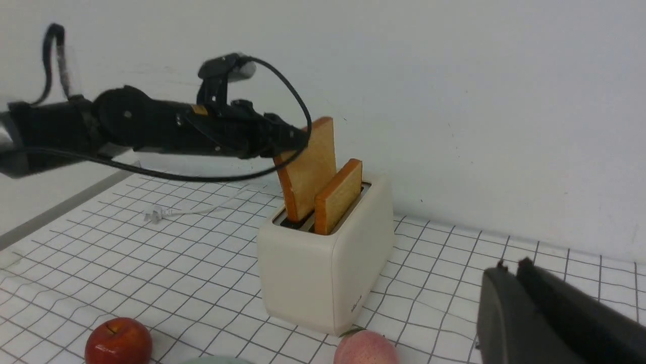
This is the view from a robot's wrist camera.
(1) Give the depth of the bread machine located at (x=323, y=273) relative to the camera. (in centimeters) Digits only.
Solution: 56.0
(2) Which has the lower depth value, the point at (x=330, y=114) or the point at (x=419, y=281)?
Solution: point at (x=419, y=281)
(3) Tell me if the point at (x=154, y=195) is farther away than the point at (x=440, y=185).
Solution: yes
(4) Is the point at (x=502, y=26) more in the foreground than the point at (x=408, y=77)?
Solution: yes
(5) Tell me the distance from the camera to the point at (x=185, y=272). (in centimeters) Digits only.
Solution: 81.3
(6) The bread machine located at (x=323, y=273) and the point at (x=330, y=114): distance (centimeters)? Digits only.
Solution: 38.8
